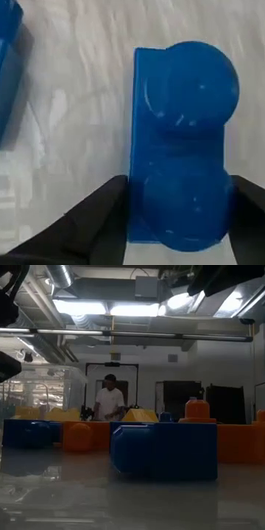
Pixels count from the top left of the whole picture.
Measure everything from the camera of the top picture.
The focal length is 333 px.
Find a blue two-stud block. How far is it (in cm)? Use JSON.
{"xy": [179, 146], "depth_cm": 9.8}
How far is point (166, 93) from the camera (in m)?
0.086
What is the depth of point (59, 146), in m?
0.141
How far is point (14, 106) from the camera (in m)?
0.138
